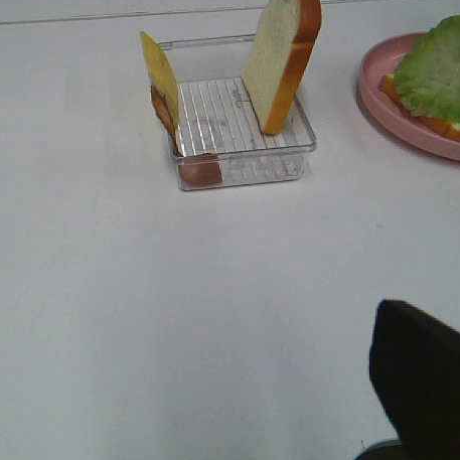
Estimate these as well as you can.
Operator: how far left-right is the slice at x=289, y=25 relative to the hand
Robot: Right: 11.3 centimeters
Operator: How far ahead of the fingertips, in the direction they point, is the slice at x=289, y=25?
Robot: About 39.1 centimeters
